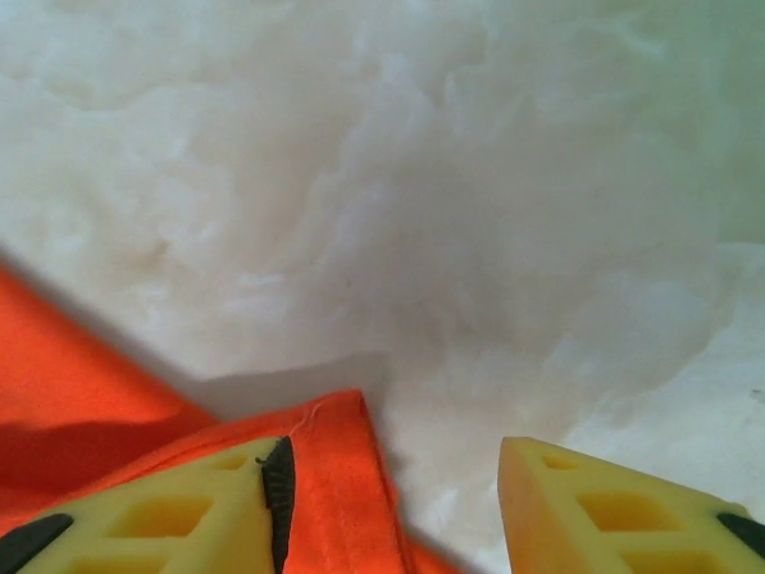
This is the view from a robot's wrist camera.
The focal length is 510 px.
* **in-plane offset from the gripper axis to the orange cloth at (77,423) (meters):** left: 0.087 and down: 0.024
